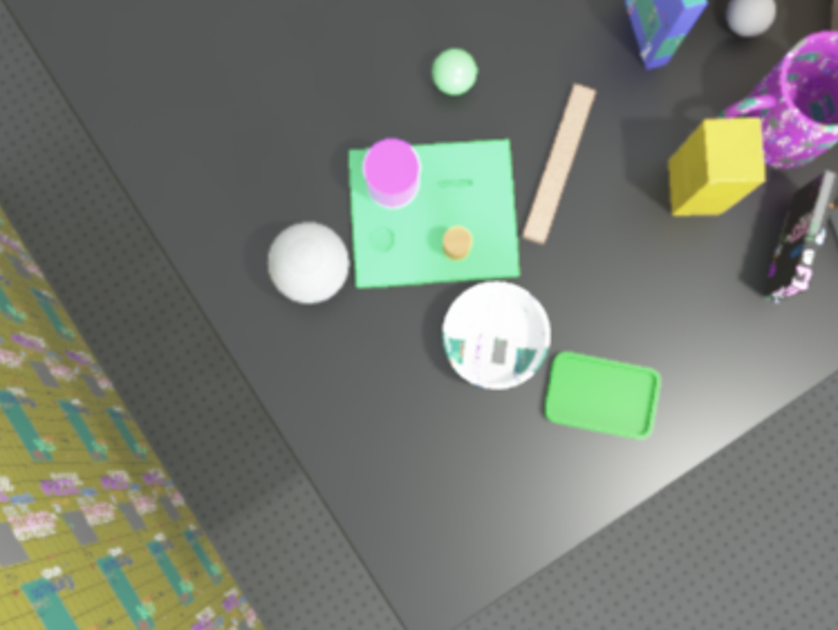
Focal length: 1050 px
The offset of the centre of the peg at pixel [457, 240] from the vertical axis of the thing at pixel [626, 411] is 190 millimeters.
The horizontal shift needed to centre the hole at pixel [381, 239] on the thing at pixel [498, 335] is 137 millimeters.
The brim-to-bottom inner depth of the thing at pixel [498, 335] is 31 millimeters.
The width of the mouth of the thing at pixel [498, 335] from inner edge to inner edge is 89 millimeters.
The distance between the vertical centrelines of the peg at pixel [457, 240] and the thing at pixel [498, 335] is 91 millimeters.
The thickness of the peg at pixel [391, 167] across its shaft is 49 millimeters.
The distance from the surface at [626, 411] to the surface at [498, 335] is 135 millimeters.
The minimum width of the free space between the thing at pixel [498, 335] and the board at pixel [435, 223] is 13 millimeters.
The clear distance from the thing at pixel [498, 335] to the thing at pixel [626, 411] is 15 millimeters.
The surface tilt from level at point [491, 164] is 0°.
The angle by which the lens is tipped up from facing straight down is 8°.
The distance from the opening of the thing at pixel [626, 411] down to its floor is 8 millimeters.
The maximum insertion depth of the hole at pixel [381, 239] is 6 millimeters.
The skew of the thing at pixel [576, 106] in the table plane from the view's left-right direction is 71°.
